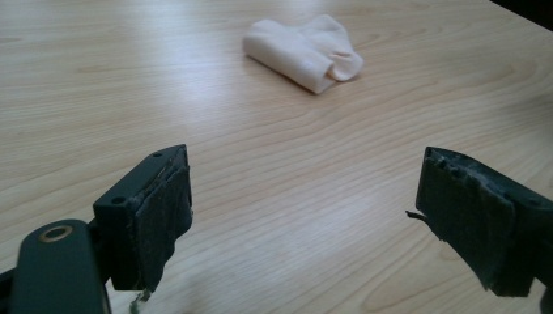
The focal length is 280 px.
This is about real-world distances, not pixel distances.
The spot at [537, 255] and the spot at [503, 230] are 0.8 cm apart.
Looking through the camera, the spot at [211, 284] is about 13.0 cm away.
The spot at [211, 284] lies at a distance from the spot at [311, 24] of about 23.8 cm.
